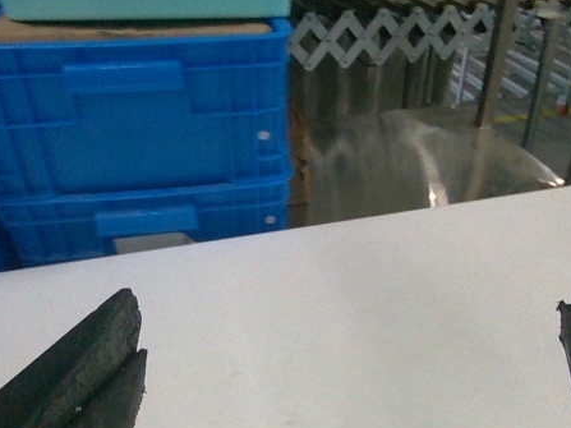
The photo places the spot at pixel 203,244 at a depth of 55 centimetres.
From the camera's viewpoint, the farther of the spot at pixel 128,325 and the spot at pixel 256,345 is the spot at pixel 256,345.
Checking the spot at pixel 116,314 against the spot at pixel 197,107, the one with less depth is the spot at pixel 116,314.
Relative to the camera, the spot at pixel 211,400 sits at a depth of 39 centimetres.
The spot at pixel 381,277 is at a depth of 51 centimetres.
